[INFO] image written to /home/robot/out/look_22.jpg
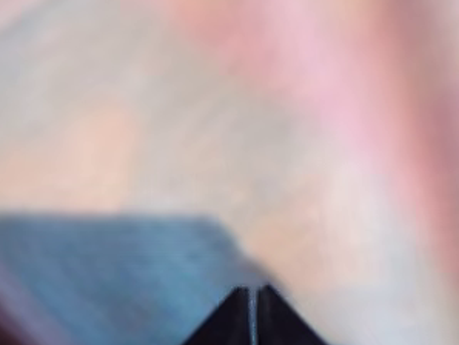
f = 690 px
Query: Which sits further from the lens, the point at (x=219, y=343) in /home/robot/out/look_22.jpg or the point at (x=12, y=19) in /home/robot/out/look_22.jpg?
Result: The point at (x=12, y=19) in /home/robot/out/look_22.jpg
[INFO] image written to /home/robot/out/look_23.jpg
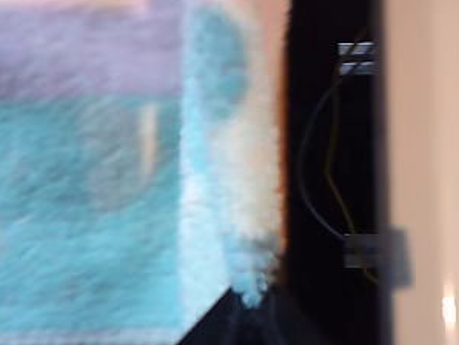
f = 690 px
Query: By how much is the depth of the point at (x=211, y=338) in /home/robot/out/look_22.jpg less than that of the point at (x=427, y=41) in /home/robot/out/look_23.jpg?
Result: 4.9 inches
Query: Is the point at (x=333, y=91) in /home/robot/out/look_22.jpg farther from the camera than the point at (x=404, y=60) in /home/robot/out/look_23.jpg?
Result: No
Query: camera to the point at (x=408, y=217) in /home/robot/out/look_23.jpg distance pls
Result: 9.1 inches
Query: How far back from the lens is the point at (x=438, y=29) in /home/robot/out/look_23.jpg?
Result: 9.2 inches
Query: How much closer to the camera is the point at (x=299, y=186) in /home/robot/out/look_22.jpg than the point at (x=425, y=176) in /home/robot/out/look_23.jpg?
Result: 2.1 inches
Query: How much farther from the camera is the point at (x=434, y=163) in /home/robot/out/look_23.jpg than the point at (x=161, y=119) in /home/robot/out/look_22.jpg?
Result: 1.9 inches
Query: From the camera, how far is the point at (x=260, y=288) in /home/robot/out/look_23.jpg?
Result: 5.1 inches
